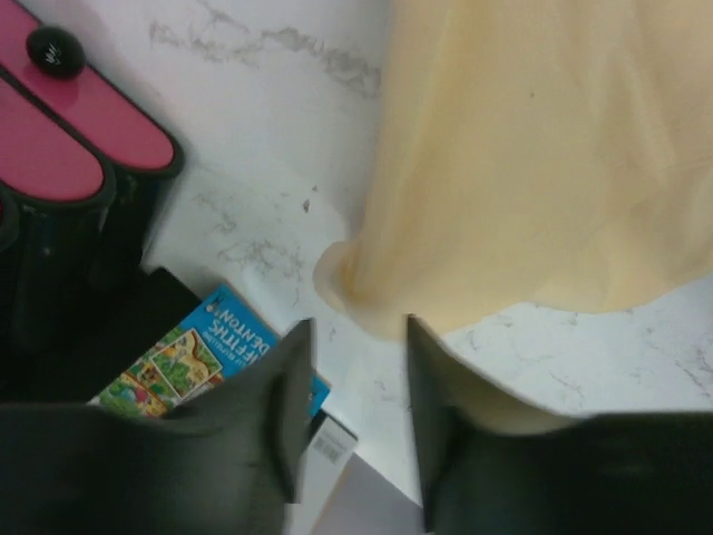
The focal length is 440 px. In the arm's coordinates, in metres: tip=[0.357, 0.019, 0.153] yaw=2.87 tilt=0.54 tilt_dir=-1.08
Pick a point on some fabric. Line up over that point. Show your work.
Fabric: pixel (543, 175)
Going straight down, the gripper lands at: (447, 198)
Error right in the image ≈ 0.050 m
Error up in the image ≈ 0.018 m
Image right, in the arm's axes = (cos(yaw), sin(yaw)) = (cos(2.87), sin(2.87)) = (-0.963, 0.268)
Image up, in the arm's axes = (-sin(yaw), cos(yaw)) = (-0.268, -0.963)
Move = error right × image right + error up × image up = 0.050 × (-0.963, 0.268) + 0.018 × (-0.268, -0.963) = (-0.053, -0.004) m
New position = tip + move = (0.357, 0.019) + (-0.053, -0.004) = (0.304, 0.015) m
Length of the move = √((-0.053)² + (-0.004)²) = 0.053 m
Lined up before moving (within 0.02 m)? 0.053 ≥ 0.02, so no
